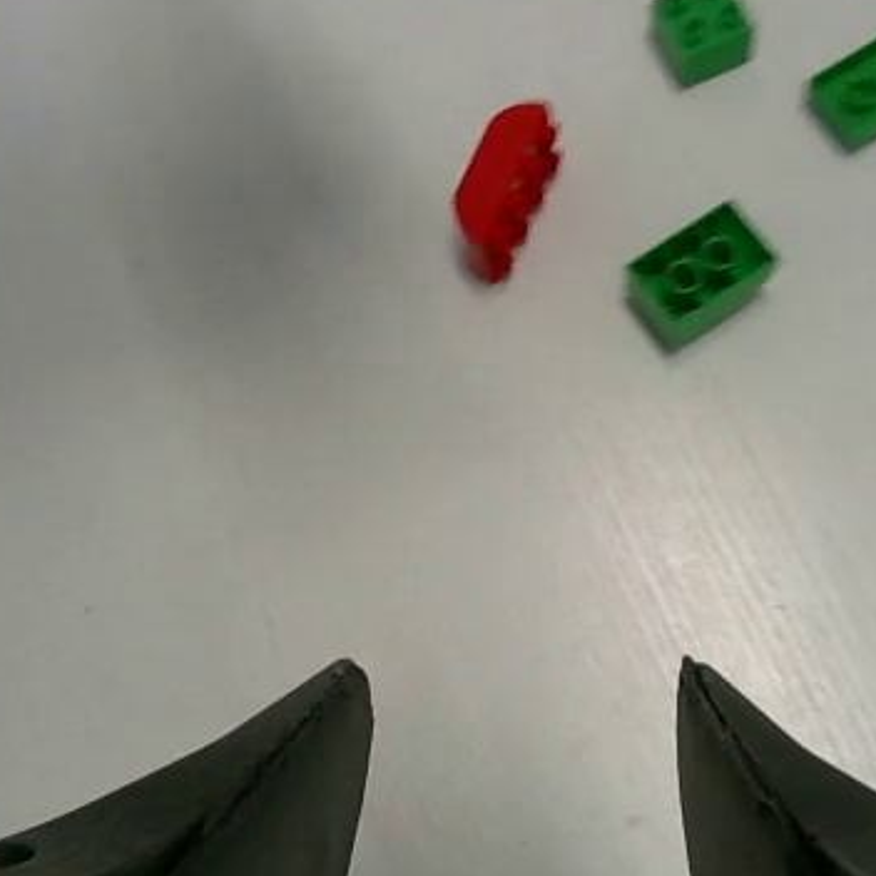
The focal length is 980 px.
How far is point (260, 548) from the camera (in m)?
0.369
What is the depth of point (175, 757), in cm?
35.4
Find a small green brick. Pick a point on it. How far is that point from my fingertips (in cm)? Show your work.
Where the fingertips would meet: at (521, 686), depth ≈ 14.9 cm
Small green brick: at (703, 28), depth ≈ 38.2 cm
Ahead = object depth - fingertip depth = 38.2 - 14.9 = 23.3 cm
Right of the fingertips ≈ 6.2 cm
Down from the fingertips ≈ -23.3 cm
Straight-line distance = sqrt(ahead^2 + right^2 + down^2) = sqrt(23.3^2 + 6.2^2 + (-23.3)^2) = 33.5 cm
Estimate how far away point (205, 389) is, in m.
0.386
